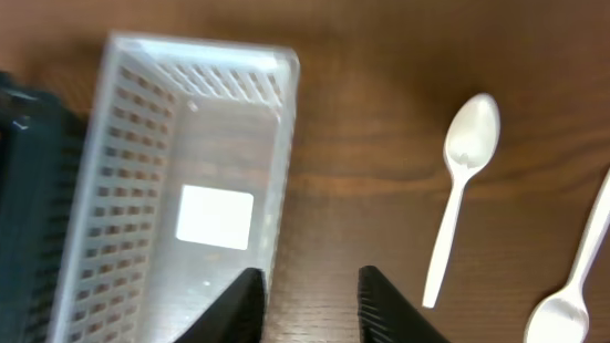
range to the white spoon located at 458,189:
287 mm
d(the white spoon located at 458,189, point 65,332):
292 mm
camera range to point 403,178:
295 mm
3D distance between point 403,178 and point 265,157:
117 mm
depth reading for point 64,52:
336 mm
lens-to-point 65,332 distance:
223 mm
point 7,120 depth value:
234 mm
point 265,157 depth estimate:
308 mm
